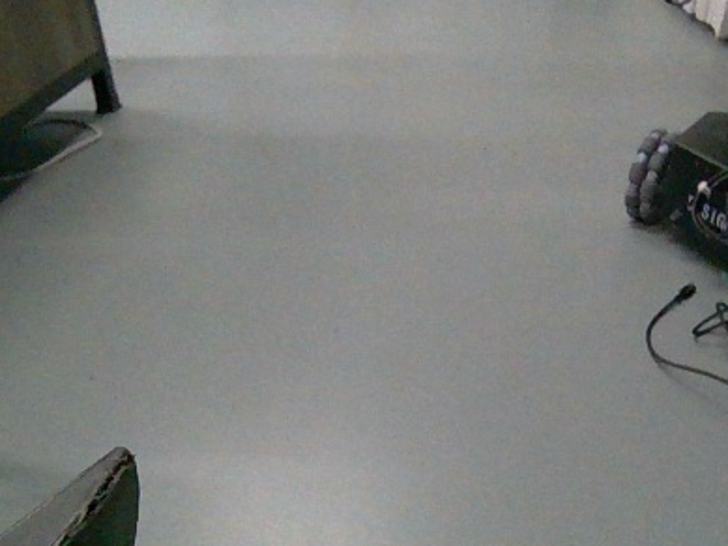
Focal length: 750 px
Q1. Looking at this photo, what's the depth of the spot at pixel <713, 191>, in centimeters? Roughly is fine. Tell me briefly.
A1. The spot at pixel <713, 191> sits 100 cm from the camera.

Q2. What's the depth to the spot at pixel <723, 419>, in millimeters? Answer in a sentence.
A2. The estimated depth of the spot at pixel <723, 419> from the camera is 813 mm.

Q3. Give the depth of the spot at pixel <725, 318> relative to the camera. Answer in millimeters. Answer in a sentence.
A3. The spot at pixel <725, 318> is at a depth of 964 mm.

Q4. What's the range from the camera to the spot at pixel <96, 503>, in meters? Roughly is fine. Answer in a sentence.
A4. Looking through the camera, the spot at pixel <96, 503> is about 0.08 m away.

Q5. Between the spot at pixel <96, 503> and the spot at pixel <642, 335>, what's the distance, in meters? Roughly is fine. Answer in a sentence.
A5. In the real scene, the spot at pixel <96, 503> and the spot at pixel <642, 335> are separated by 0.96 m, point to point.

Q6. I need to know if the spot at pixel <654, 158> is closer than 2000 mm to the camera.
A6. Yep

